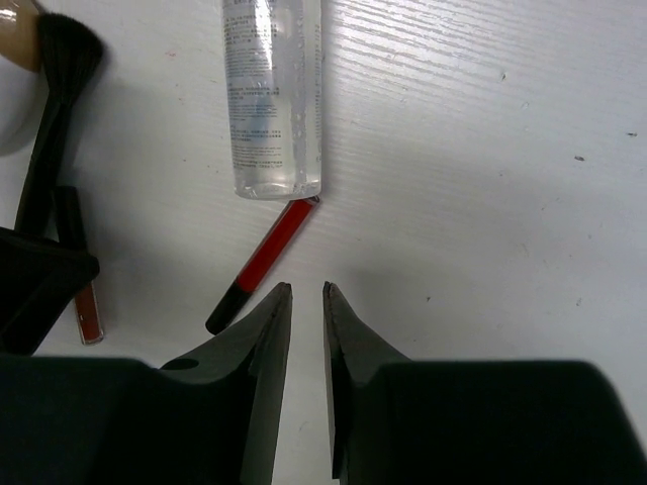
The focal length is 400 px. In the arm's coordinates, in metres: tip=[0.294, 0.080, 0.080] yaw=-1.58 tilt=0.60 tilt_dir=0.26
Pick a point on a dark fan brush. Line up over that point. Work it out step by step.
Dark fan brush: pixel (73, 51)
Where the gripper would land: (336, 240)
Offset right in the picture ~ -0.128 m
Offset up in the picture ~ 0.094 m
Picture right, in the arm's axes = (cos(yaw), sin(yaw)) = (cos(-1.58), sin(-1.58)) = (-0.009, -1.000)
Picture up, in the arm's axes = (-sin(yaw), cos(yaw)) = (1.000, -0.009)
Move = offset right * picture right + offset up * picture up = -0.128 * (-0.009, -1.000) + 0.094 * (1.000, -0.009) = (0.095, 0.127) m
Goal = tip + move = (0.294, 0.080) + (0.095, 0.127) = (0.389, 0.207) m
Length of the move = sqrt(0.095**2 + 0.127**2) = 0.159 m
Lined up already (within 0.02 m)? 0.159 >= 0.02, so no
